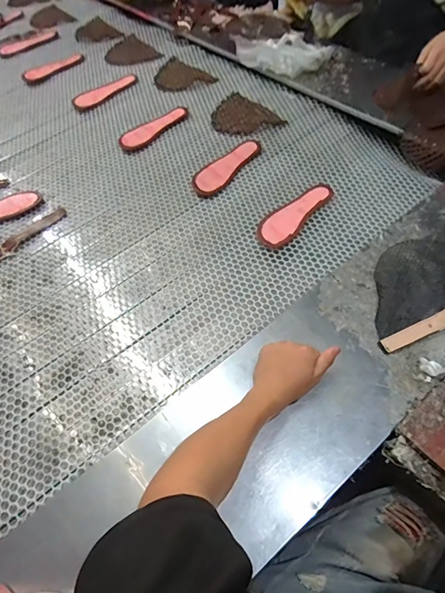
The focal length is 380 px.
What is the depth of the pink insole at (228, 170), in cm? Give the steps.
Endpoints: (194, 190), (261, 146)
Physical size ≈ 19.6 cm
Size in the image = √((261 − 194)² + (190 − 146)²) = 80 px
Distance = focal length × physical size ÷ size in the image = 380 × 19.6 ÷ 80 = 93.1 cm
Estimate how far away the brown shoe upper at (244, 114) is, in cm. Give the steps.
Endpoints: (226, 97), (284, 125)
Physical size ≈ 17.7 cm
Size in the image = √((284 − 226)² + (125 − 97)²) = 64 px
Distance = focal length × physical size ÷ size in the image = 380 × 17.7 ÷ 64 = 105.1 cm
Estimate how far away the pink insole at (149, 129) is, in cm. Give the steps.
Endpoints: (120, 147), (188, 113)
Physical size ≈ 20.5 cm
Size in the image = √((188 − 120)² + (147 − 113)²) = 76 px
Distance = focal length × physical size ÷ size in the image = 380 × 20.5 ÷ 76 = 102.5 cm
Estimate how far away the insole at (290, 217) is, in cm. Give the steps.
Endpoints: (259, 241), (333, 192)
Physical size ≈ 19.3 cm
Size in the image = √((333 − 259)² + (241 − 192)²) = 89 px
Distance = focal length × physical size ÷ size in the image = 380 × 19.3 ÷ 89 = 82.4 cm
